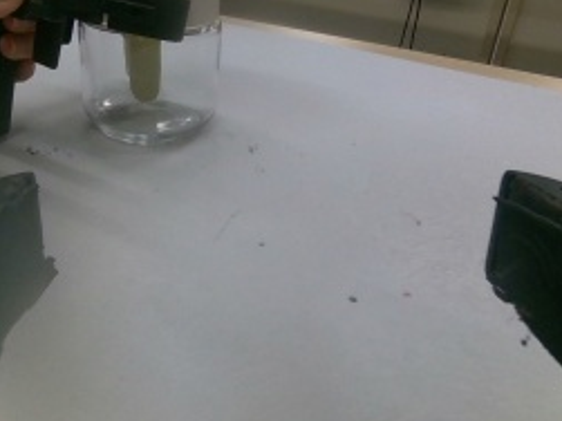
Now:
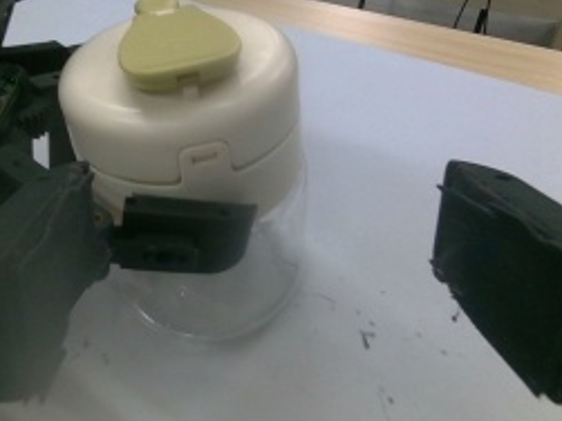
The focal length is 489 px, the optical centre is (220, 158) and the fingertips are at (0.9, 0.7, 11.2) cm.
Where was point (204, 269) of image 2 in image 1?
[157, 29]
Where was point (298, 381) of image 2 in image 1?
[203, 164]
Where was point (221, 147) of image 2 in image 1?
out of view
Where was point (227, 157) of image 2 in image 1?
out of view
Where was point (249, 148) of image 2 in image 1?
out of view
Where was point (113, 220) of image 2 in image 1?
out of view
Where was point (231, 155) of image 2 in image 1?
out of view
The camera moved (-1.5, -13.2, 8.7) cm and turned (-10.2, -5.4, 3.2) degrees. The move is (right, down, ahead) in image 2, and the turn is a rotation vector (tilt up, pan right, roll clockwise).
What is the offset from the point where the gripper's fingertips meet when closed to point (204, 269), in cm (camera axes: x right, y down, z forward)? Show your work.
Match in image 1: (157, 29)
Lens distortion: small
Corrected for the turn = (157, 29) rotated by (10.2, 5.4, -3.2) degrees = (191, -65)
Shift in y = -65 − 269 = -334 px
Pixels from centre = -65 − 158 = -223 px
Depth = (focal length × move down − pixels from centre × move ahead) / shift = (489 × (-13.2) − (-223) × 8.7) / (-334) = (-6454.8 − (-1940.1)) / (-334) = -4514.7 / (-334) = 13.5 cm
Right of the camera = (x − centre x) × depth / focal length = (204 − 220) × 13.5 / 489 = -0.4 cm
Down from the camera = (y − centre y) × depth / focal length = (269 − 158) × 13.5 / 489 = 3.1 cm
Offset = (right, down, depth) − fingertips = (-0.4, 3.1, 13.5) − (0.9, 0.7, 11.2) = (-1.3, 2.4, 2.3) cm
Between the fingers? no
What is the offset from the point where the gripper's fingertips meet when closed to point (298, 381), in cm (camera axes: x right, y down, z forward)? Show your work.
Match in image 1: (203, 164)
Lens distortion: small
Corrected for the turn = (203, 164) rotated by (10.2, 5.4, -3.2) degrees = (247, 76)
Shift in y = 76 − 381 = -305 px
Pixels from centre = 76 − 158 = -82 px
Depth = (focal length × move down − pixels from centre × move ahead) / shift = (489 × (-13.2) − (-82) × 8.7) / (-305) = (-6454.8 − (-713.4)) / (-305) = -5741.4 / (-305) = 18.8 cm
Right of the camera = (x − centre x) × depth / focal length = (298 − 220) × 18.8 / 489 = 3.0 cm
Down from the camera = (y − centre y) × depth / focal length = (381 − 158) × 18.8 / 489 = 8.6 cm
Offset = (right, down, depth) − fingertips = (3.0, 8.6, 18.8) − (0.9, 0.7, 11.2) = (2.1, 7.9, 7.6) cm
Between the fingers? no
